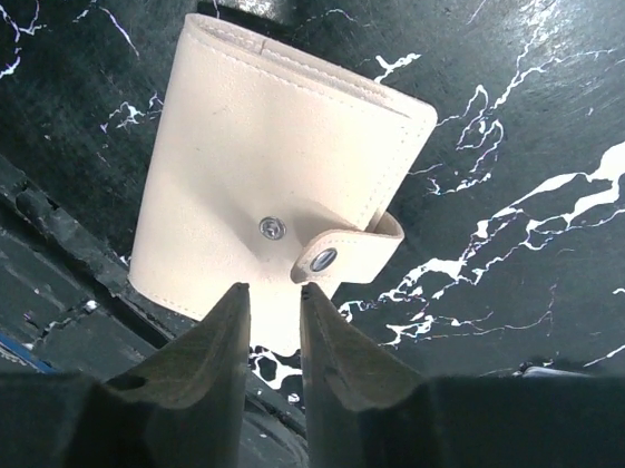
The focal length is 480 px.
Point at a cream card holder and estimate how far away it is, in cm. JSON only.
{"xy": [290, 143], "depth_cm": 14.0}
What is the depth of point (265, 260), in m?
0.165
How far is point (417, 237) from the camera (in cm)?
18.1
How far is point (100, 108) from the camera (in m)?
0.164
